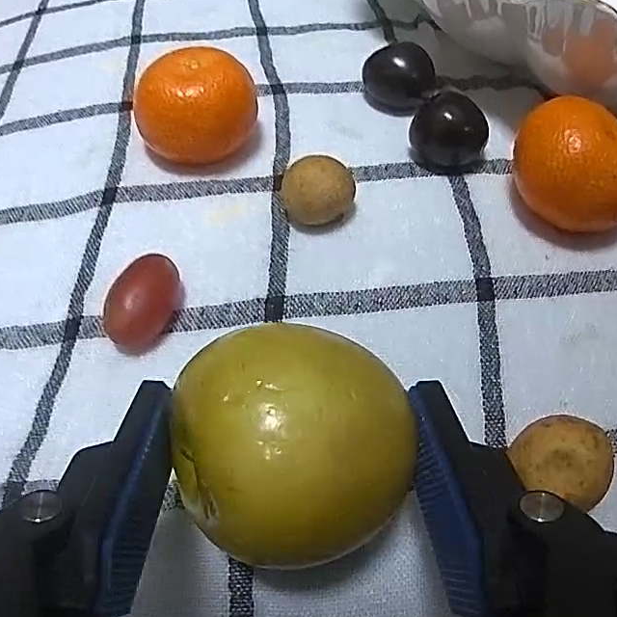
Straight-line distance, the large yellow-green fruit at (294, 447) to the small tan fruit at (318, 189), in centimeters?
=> around 10.5 centimeters
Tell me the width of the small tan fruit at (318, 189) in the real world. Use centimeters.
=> around 2.4 centimeters
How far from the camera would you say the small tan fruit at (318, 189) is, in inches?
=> around 7.1 inches
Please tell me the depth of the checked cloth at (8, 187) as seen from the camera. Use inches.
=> around 8.1 inches
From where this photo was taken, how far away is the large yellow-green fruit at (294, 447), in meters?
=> around 0.088 meters
